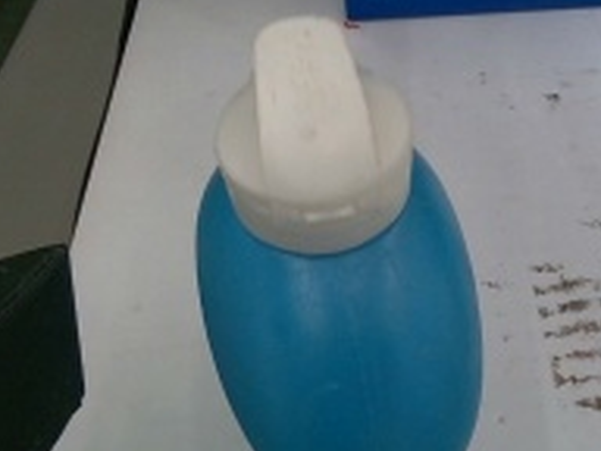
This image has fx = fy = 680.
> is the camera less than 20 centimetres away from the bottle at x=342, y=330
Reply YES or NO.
YES
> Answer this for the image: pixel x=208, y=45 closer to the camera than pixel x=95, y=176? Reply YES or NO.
NO
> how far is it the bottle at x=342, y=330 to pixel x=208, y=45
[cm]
35.7 centimetres
